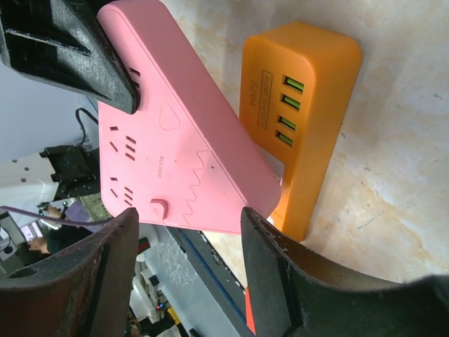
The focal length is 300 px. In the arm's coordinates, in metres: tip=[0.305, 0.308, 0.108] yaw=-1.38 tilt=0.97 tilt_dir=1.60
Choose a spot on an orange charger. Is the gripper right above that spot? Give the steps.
Orange charger: at (298, 106)
Spot straight below the gripper: (218, 197)
Gap right in the picture ≈ 0.004 m
Gap up in the picture ≈ 0.043 m
Picture right, in the arm's axes = (cos(yaw), sin(yaw)) = (cos(-1.38), sin(-1.38)) = (0.190, -0.982)
Picture up, in the arm's axes = (-sin(yaw), cos(yaw)) = (0.982, 0.190)
Move = gap right × picture right + gap up × picture up = 0.004 × (0.190, -0.982) + 0.043 × (0.982, 0.190) = (0.043, 0.004) m
Target = tip + move = (0.305, 0.308) + (0.043, 0.004) = (0.348, 0.312) m
Length of the move = √(0.043² + 0.004²) = 0.043 m
Lined up (within 0.02 m)? 0.043 ≥ 0.02, so no
